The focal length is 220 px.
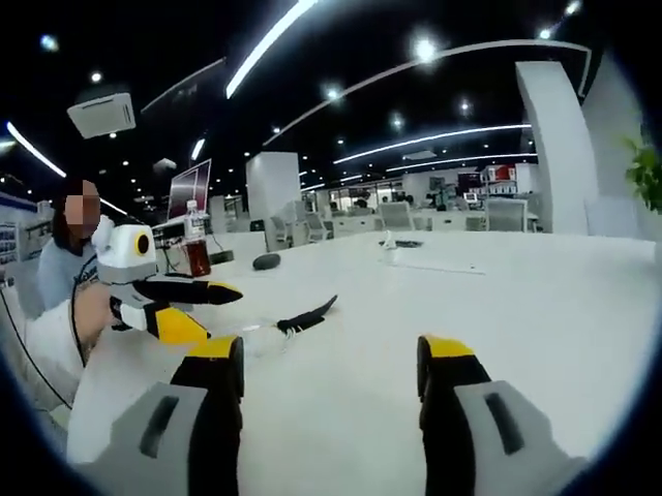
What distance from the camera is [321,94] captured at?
2.830 m

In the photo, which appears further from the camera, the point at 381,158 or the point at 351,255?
the point at 381,158

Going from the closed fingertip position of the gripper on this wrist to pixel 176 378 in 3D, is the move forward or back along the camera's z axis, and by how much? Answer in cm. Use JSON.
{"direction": "back", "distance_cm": 6.8}

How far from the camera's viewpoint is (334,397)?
0.131 meters

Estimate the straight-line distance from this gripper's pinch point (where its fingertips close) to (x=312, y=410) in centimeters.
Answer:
6.3

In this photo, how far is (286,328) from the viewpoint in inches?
9.31

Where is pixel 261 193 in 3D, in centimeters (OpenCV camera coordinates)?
(-153.1, -116.9, 463.2)

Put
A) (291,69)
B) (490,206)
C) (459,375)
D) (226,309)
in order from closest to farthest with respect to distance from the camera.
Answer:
(459,375), (226,309), (490,206), (291,69)

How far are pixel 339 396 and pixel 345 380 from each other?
0.059ft

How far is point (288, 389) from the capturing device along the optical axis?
14.2cm

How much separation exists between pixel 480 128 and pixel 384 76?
2810 millimetres

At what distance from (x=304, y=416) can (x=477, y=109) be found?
15.184ft

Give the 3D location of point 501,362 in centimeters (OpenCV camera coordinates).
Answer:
(14.2, 9.6, 11.9)

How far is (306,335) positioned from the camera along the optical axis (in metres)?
0.226

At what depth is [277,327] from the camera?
0.784 feet

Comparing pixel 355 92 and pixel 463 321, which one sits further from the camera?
pixel 355 92

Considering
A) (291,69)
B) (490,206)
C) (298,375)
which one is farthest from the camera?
(291,69)

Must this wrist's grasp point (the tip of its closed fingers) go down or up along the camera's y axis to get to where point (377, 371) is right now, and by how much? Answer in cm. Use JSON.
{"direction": "down", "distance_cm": 4.7}

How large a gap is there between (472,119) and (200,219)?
4824 mm

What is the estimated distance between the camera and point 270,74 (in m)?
2.204

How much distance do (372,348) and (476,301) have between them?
0.530 ft

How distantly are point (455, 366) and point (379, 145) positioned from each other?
5.580m

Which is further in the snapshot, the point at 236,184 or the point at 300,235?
the point at 236,184

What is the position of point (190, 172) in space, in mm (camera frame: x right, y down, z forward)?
(-650, -347, 833)

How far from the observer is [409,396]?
11.9 centimetres

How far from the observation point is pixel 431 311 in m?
0.238

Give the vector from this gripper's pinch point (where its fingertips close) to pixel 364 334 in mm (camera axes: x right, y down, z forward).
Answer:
(26, 38, 88)
